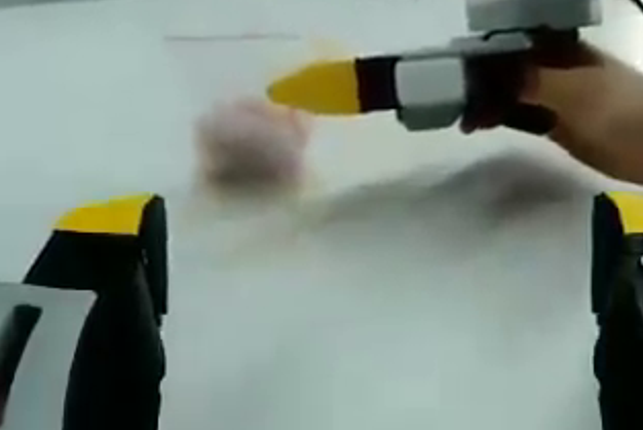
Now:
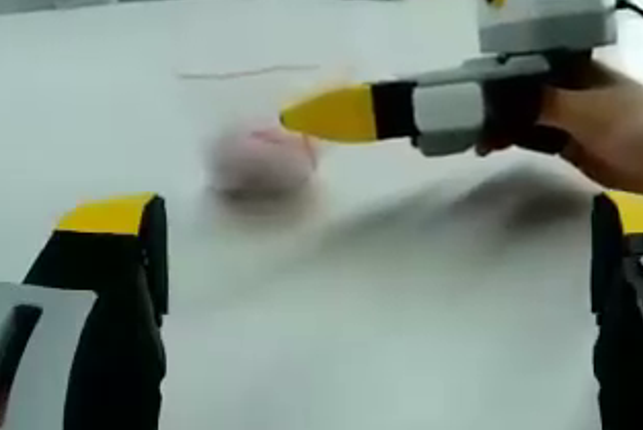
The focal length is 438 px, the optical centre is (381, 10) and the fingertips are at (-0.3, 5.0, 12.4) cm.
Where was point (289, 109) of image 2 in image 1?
[275, 83]
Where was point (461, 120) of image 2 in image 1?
[442, 94]
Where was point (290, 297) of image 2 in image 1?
[281, 273]
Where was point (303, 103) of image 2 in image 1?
[288, 77]
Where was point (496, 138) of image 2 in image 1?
[481, 116]
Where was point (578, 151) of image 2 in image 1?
[563, 130]
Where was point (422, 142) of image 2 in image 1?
[405, 117]
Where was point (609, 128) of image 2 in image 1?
[593, 107]
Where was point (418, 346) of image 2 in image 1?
[407, 325]
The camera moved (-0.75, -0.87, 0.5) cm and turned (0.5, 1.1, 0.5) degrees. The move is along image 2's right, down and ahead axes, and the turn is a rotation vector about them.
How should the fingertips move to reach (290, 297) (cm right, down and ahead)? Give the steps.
Same point in image 1: (281, 273)
Lens distortion: too large to triangulate
Depth by eye: about 16.7 cm
Right of the camera: about -4.2 cm
Down from the camera: about 13.2 cm
Offset = (right, down, depth) - fingertips = (-4.2, 13.2, 16.7) - (-0.3, 5.0, 12.4) = (-3.9, 8.2, 4.3) cm
If I closed now, would that point be between the fingertips? no
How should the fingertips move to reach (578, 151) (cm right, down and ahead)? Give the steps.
Same point in image 1: (563, 130)
Lens distortion: too large to triangulate
Depth by eye: about 22.4 cm
Right of the camera: about 11.3 cm
Down from the camera: about 8.0 cm
Offset = (right, down, depth) - fingertips = (11.3, 8.0, 22.4) - (-0.3, 5.0, 12.4) = (11.6, 3.0, 10.0) cm
If I closed now, would that point be between the fingertips? no
